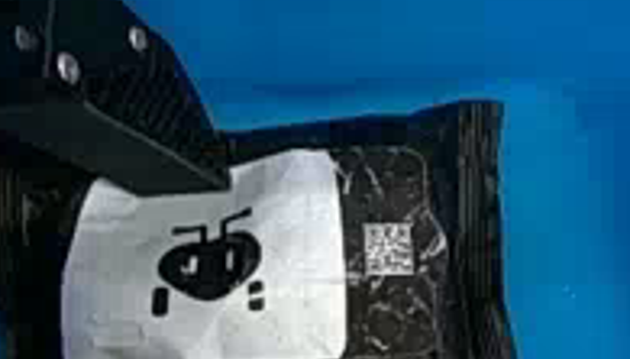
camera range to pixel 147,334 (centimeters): 19
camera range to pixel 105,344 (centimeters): 19
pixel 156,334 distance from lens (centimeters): 19
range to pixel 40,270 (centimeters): 21
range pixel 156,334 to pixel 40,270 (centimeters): 4
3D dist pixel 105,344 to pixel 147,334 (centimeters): 1
